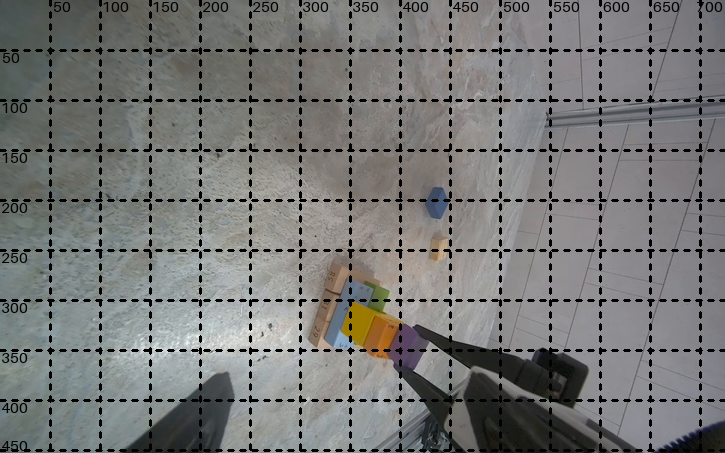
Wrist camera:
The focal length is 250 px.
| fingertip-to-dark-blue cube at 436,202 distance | 29.8 centimeters. |
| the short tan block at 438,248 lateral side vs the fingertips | Right. |
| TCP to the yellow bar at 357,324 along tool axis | 10.9 centimeters. |
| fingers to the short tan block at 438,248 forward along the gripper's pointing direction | 27.3 centimeters. |
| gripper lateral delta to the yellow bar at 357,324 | 0.9 centimeters to the right. |
